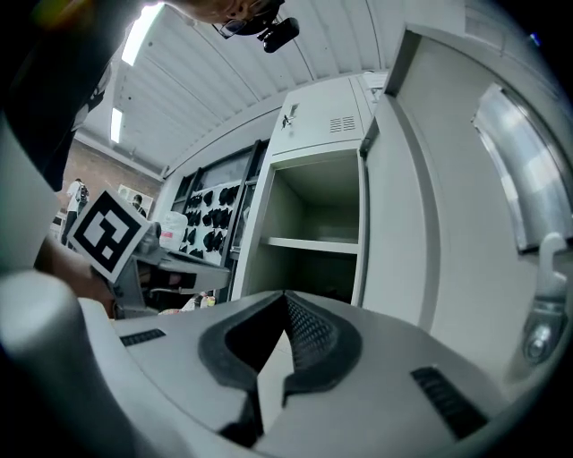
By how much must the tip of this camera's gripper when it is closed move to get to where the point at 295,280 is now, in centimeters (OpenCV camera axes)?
(5.1, 21.4, 53.6)

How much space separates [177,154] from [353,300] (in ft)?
13.568

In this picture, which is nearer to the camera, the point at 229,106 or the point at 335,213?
the point at 335,213

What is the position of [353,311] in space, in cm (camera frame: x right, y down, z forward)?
(4.0, 5.2, 7.0)

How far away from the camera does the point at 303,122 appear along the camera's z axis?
36.2 cm

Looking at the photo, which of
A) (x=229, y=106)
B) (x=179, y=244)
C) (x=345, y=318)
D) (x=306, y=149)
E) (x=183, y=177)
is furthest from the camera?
(x=183, y=177)

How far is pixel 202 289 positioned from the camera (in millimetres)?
132

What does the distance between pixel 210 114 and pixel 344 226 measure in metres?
2.499

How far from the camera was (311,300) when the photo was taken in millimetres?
90

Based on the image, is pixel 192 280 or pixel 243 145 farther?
pixel 243 145

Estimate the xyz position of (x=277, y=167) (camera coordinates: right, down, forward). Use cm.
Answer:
(-2.9, -17.5, 38.0)

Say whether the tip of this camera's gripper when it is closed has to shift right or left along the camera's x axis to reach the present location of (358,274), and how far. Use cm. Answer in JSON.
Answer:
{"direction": "right", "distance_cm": 12.5}

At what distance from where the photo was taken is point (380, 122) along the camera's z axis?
0.506ft

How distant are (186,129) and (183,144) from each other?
550mm

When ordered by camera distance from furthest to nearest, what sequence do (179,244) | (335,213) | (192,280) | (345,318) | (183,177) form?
(183,177) → (179,244) → (335,213) → (192,280) → (345,318)

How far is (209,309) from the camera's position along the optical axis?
0.069m

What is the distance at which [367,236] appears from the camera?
0.700ft

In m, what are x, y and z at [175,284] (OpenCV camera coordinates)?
(-0.115, 0.060, 0.109)

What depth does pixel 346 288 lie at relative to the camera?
0.534 meters

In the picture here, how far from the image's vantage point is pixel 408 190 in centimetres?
10.8

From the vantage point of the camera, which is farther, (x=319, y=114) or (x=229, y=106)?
(x=229, y=106)

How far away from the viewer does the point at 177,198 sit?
9.802ft

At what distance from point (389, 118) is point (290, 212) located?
41.1 centimetres

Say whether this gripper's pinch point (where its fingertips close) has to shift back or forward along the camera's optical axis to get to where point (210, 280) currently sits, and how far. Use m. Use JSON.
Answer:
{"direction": "forward", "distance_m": 0.034}

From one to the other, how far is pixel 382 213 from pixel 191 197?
3242 mm

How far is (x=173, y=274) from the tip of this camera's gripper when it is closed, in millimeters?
108

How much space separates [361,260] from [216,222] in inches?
72.42
